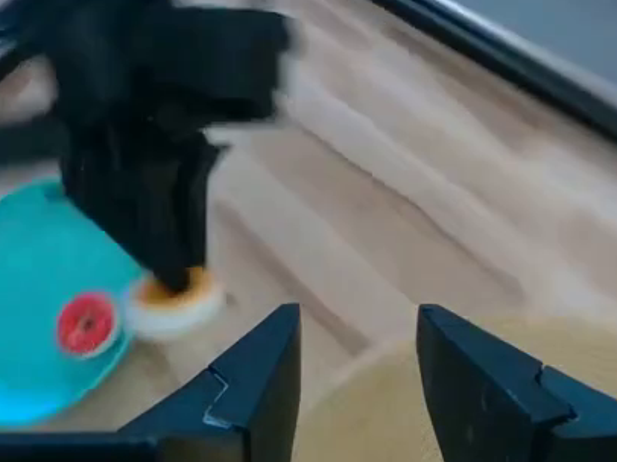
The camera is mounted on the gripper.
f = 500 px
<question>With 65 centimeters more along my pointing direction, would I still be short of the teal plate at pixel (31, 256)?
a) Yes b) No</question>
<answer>b) No</answer>
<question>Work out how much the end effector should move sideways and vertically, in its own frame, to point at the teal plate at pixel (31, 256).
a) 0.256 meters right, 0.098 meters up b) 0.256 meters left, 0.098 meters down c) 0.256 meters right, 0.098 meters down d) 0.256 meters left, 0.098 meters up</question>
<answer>b) 0.256 meters left, 0.098 meters down</answer>
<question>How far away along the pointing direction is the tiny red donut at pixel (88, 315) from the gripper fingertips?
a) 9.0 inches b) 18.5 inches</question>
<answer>a) 9.0 inches</answer>
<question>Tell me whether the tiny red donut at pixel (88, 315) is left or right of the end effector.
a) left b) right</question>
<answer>a) left</answer>
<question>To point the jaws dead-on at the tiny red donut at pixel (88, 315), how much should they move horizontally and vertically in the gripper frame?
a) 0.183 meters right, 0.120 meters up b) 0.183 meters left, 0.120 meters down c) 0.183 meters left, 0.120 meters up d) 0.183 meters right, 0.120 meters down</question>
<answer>b) 0.183 meters left, 0.120 meters down</answer>
